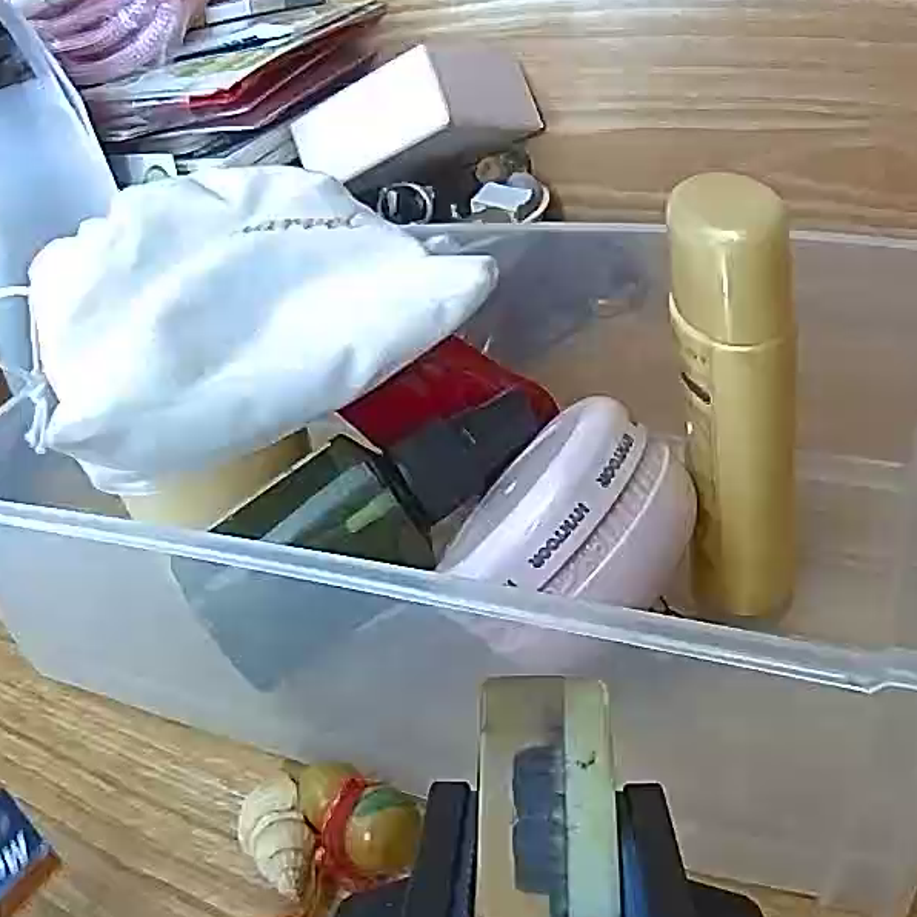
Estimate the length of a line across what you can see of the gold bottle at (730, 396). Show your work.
True size ≈ 2.3 cm
Edges: (686, 399), (796, 394)
Apparent size = √((796 - 686)² + (399 - 394)²) = 110 px
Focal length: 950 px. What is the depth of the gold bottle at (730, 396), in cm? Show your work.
Distance = focal length × true size / apparent size = 950 × 2.3 / 110 = 19.9 cm
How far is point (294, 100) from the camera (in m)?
0.33
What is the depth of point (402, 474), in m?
0.22
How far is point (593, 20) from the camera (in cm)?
32.9
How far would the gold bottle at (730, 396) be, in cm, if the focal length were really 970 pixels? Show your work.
Distance = focal length × true size / apparent size = 970 × 2.3 / 110 = 20.3 cm
